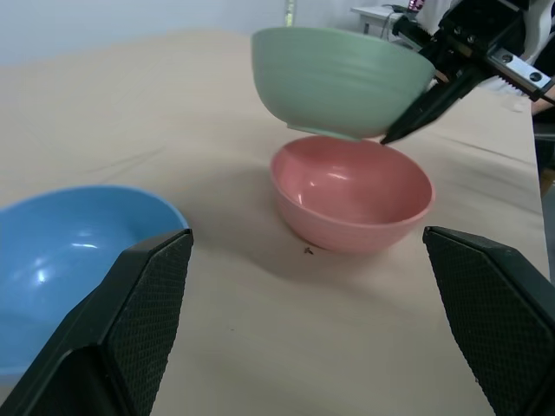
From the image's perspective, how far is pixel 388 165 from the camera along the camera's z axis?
309mm

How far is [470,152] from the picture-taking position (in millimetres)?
466

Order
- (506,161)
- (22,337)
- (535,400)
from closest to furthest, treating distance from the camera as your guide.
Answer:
(535,400) < (22,337) < (506,161)

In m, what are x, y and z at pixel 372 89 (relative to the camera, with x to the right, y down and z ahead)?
(0.056, -0.071, 0.202)

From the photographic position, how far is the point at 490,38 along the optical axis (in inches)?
7.84

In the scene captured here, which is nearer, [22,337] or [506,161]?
[22,337]

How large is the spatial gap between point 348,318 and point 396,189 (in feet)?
0.415

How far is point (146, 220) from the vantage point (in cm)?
24.7

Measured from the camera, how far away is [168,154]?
391 mm

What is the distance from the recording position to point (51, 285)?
0.228 metres

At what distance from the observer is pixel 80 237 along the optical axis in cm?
25.0

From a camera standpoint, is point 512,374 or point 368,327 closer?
point 512,374

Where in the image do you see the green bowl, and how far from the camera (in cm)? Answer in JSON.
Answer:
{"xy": [340, 81], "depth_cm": 20.0}

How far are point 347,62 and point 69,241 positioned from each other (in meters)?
0.225

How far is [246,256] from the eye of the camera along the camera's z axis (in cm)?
27.1

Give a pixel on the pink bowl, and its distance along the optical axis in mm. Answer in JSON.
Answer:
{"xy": [355, 194], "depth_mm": 319}

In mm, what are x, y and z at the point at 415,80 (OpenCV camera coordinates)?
(84, -79, 207)

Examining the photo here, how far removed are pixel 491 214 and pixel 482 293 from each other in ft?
1.084

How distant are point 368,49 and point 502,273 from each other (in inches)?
6.29
